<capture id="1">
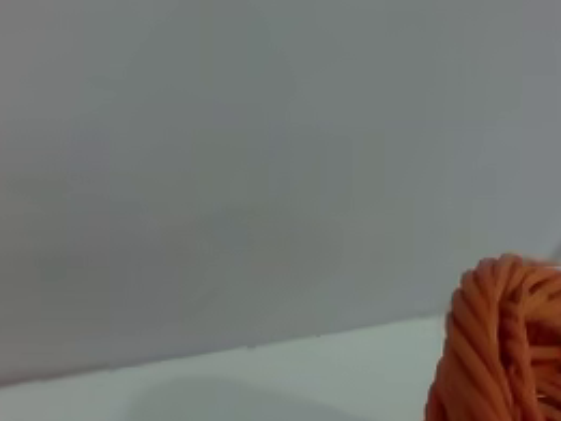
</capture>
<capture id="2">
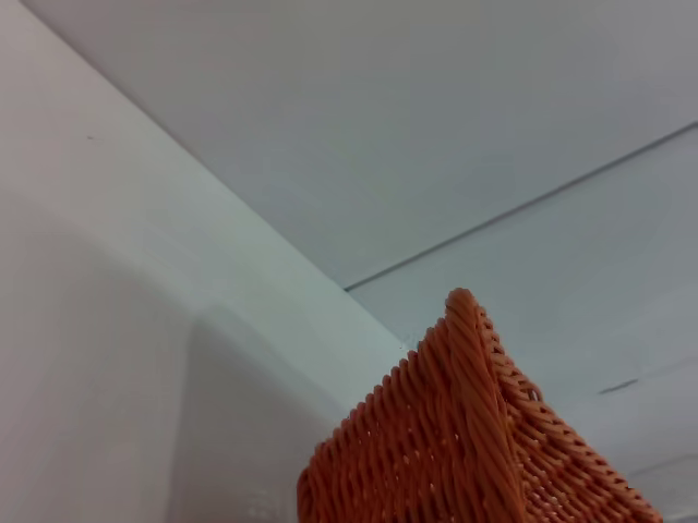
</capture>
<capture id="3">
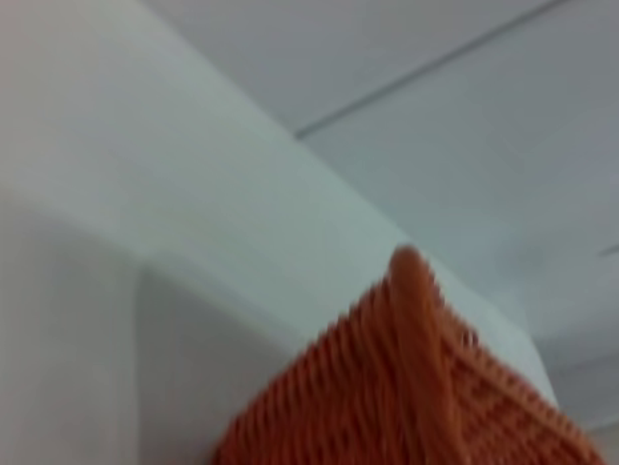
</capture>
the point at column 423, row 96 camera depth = 20.6 inches.
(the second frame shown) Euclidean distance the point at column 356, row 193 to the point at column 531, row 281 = 7.7 inches.
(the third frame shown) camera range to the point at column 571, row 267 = 32.6 inches.
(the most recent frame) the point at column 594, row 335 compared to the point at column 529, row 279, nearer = The point at column 529, row 279.
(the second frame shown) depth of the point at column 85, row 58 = 12.4 inches.
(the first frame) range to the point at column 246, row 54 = 10.6 inches.
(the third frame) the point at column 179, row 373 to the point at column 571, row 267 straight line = 24.3 inches.
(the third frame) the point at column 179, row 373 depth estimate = 11.6 inches.
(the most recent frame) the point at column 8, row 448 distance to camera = 8.2 inches.
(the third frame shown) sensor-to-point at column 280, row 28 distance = 17.3 inches.
